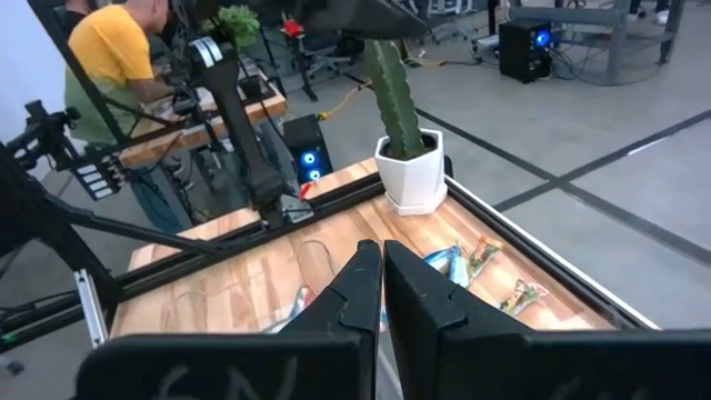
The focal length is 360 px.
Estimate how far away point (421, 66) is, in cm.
450.8
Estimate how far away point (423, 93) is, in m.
3.728
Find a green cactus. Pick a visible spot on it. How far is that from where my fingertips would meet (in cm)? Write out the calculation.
Where the fingertips would meet: pixel (388, 258), depth ≈ 10.9 cm
Green cactus: pixel (406, 145), depth ≈ 69.5 cm
Forward = object depth - fingertip depth = 69.5 - 10.9 = 58.6 cm
Right of the fingertips ≈ 9.0 cm
Down from the fingertips ≈ -11.8 cm
Straight-line distance = √(forward² + right² + down²) = √(58.6² + 9.0² + (-11.8)²) = 60.4 cm
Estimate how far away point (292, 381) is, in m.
0.035
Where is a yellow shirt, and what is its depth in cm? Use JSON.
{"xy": [111, 56], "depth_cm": 165.4}
